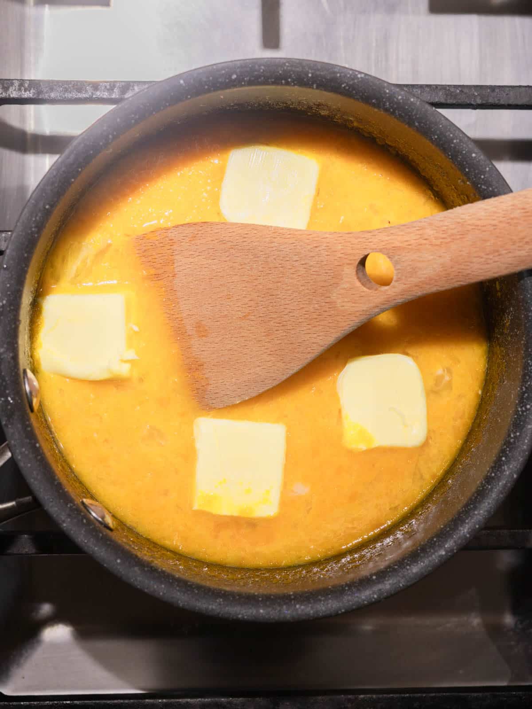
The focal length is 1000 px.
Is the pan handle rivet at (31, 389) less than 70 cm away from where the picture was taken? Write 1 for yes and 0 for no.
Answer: 1
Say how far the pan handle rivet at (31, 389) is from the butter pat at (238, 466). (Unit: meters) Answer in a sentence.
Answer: The pan handle rivet at (31, 389) and the butter pat at (238, 466) sit about 0.079 m from each other.
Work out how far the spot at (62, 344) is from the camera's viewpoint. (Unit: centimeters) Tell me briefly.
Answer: The depth of the spot at (62, 344) is 36.4 cm.
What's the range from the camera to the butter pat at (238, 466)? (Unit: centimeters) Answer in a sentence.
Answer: From the lens, the butter pat at (238, 466) is about 36.5 cm away.
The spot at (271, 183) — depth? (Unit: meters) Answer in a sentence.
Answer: Relative to the camera, the spot at (271, 183) sits at a depth of 0.370 m.
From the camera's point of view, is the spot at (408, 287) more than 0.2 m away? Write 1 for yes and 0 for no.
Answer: 1
